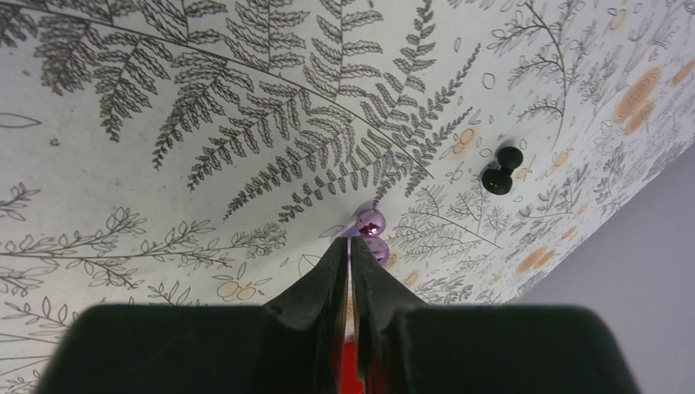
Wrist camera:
Question: Quick one: depth of the spot at 330,186?
Answer: About 13.9 centimetres.

Question: depth from camera for the spot at 402,91
Answer: Around 12.7 centimetres.

Question: Of the spot at 584,148 and the spot at 261,200, which is a longer way from the camera?
Answer: The spot at 584,148, it's more distant.

Question: Guess how far the spot at 475,128 is from the lens.
Answer: 16.4 centimetres from the camera.

Question: What is the depth value of the spot at 285,282?
Answer: Estimated at 16.4 centimetres.

